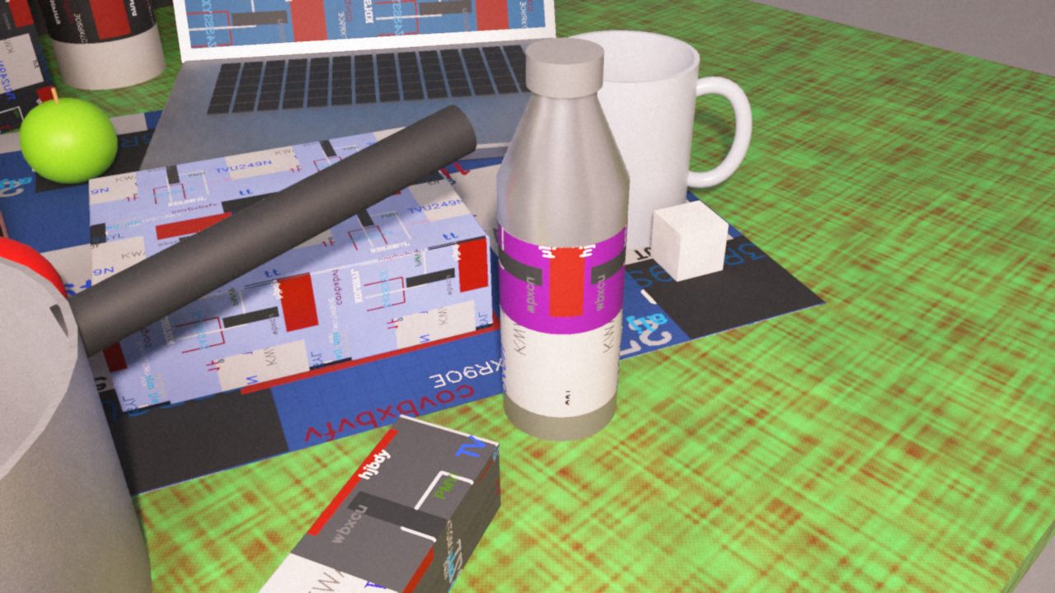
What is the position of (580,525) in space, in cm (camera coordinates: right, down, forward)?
(2.2, 9.6, 38.7)

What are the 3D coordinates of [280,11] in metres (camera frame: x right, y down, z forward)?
(-0.219, -0.253, 0.819)

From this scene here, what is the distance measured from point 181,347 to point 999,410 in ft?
1.282

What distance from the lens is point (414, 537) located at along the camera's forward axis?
33.4cm

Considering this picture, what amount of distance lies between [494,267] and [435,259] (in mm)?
92

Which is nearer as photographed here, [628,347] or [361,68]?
[628,347]

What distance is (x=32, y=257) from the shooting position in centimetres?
45.3

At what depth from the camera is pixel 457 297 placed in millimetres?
483

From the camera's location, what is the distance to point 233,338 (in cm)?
44.5

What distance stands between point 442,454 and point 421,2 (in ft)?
1.884

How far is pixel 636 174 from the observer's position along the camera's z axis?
0.541 meters

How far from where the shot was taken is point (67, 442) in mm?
283

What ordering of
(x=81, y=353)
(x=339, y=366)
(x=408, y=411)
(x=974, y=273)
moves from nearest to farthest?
(x=81, y=353) → (x=408, y=411) → (x=339, y=366) → (x=974, y=273)

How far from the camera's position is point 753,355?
48.1 centimetres

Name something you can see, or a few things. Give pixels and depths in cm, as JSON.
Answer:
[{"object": "cube", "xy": [688, 240], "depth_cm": 52.6}, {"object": "box", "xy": [298, 296], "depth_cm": 44.6}]

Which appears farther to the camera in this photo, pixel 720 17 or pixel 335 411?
pixel 720 17

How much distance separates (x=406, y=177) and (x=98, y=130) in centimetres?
35.6

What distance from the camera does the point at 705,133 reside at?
0.709 m
